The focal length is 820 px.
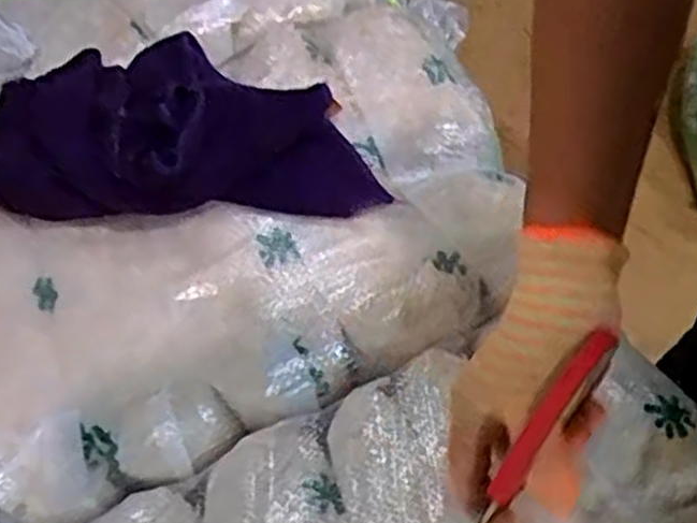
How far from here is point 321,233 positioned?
53.7 cm

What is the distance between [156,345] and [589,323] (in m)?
0.27

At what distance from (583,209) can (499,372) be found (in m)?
0.09

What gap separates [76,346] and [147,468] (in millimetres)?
91

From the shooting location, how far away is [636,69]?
1.243 feet

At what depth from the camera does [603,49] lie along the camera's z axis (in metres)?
0.38

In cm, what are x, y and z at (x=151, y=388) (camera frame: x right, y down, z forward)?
(-11.5, 7.5, 49.3)

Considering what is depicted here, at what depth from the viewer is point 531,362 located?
1.192 ft

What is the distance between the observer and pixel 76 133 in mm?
537

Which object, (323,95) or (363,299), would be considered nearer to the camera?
(363,299)

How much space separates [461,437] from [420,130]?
0.874 feet

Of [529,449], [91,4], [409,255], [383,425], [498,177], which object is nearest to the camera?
[529,449]

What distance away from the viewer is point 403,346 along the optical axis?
50.7cm

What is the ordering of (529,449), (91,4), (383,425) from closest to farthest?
1. (529,449)
2. (383,425)
3. (91,4)

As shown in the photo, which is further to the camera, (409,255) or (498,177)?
(498,177)

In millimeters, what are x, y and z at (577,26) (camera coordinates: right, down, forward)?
(107, -110, 376)

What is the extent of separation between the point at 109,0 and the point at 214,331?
0.36 meters

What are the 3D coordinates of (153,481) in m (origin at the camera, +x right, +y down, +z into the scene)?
(-0.113, 0.129, 0.487)

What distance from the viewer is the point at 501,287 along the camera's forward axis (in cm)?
52.7

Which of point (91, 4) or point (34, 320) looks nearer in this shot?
point (34, 320)

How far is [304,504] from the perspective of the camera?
0.46 m

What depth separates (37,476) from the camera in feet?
1.55

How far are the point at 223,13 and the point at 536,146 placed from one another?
0.39 m
